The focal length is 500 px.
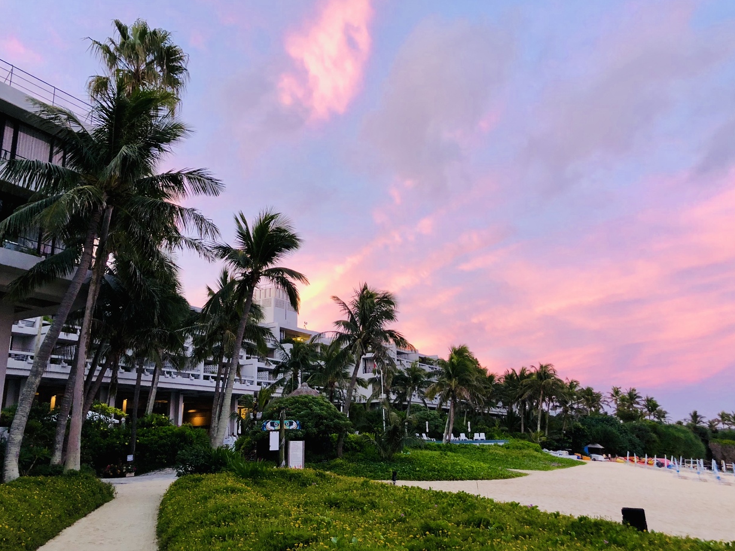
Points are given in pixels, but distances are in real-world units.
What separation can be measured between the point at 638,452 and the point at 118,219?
202ft

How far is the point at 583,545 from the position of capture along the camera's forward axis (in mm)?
6634

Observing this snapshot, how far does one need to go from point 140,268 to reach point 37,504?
30.8 ft

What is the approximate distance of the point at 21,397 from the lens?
44.8ft

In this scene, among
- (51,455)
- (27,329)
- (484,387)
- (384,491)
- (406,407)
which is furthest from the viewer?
(406,407)

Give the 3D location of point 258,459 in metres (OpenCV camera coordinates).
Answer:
(-5.08, 8.60, 23.09)

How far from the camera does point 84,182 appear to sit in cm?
1561

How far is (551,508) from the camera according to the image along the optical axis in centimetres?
1354

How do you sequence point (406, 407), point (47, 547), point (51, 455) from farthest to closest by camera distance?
point (406, 407), point (51, 455), point (47, 547)

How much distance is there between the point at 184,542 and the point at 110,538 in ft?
10.1

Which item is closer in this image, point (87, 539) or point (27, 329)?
point (87, 539)

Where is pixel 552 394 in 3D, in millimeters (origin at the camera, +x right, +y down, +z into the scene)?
(21627, 13948, 57595)

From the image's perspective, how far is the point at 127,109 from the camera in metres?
15.0

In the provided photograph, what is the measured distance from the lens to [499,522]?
7.80 meters

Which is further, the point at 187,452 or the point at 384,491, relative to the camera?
the point at 187,452

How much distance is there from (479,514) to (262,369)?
50.6m

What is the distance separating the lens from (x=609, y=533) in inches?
279

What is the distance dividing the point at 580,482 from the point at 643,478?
23.1ft

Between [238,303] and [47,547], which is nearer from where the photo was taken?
[47,547]

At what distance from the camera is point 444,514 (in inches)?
348

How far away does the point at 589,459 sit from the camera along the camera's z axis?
4955cm

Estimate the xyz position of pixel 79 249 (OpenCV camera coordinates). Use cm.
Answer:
(-959, -86, 1658)

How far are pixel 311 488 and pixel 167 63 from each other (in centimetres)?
1723
